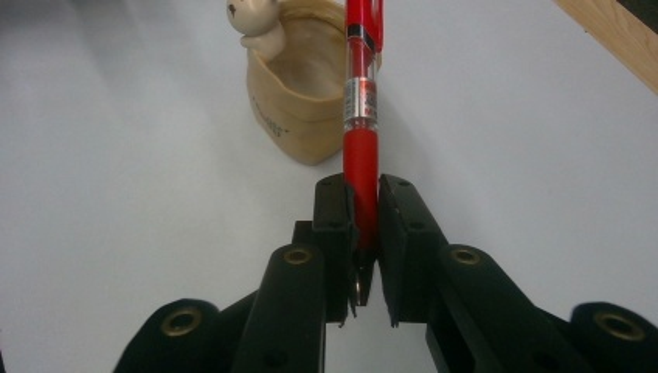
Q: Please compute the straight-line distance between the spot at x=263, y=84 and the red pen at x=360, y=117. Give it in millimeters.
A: Close to 105 millimeters.
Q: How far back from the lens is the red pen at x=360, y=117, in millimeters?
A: Roughly 98 millimeters.
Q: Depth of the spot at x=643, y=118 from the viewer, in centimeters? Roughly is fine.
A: Approximately 28 centimeters.
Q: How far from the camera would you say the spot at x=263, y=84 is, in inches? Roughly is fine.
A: Close to 7 inches.
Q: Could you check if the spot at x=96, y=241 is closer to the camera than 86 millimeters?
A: No
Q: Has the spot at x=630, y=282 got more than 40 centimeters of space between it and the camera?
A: No
